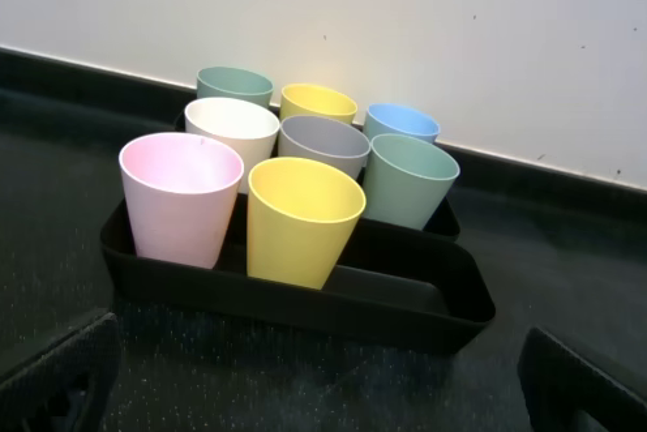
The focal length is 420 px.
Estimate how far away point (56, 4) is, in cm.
43.7
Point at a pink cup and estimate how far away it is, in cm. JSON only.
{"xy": [180, 166], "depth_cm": 29.3}
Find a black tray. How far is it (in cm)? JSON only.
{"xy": [394, 282], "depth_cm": 35.1}
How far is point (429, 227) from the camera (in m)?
0.393
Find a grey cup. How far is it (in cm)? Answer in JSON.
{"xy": [313, 132], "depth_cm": 37.5}
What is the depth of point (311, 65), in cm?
45.9
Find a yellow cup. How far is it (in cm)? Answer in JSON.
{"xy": [304, 195], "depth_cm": 30.0}
